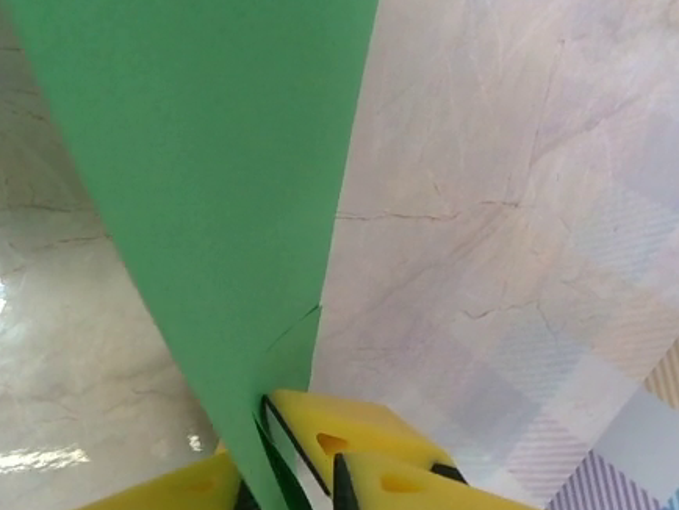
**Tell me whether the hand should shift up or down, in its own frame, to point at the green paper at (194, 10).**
Up.

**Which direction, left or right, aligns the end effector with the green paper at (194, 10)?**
Left.

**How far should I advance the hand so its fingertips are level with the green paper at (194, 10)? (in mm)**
About 36 millimetres.

